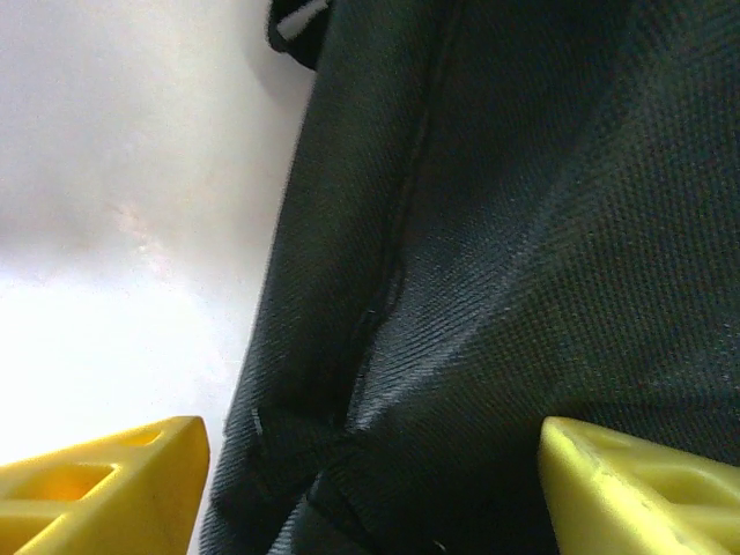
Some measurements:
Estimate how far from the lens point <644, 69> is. About 6 cm
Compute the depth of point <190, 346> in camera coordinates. About 17 cm
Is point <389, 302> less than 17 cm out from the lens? Yes
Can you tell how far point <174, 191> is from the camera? About 16 cm
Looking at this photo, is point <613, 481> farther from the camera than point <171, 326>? No
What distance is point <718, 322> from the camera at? About 7 cm
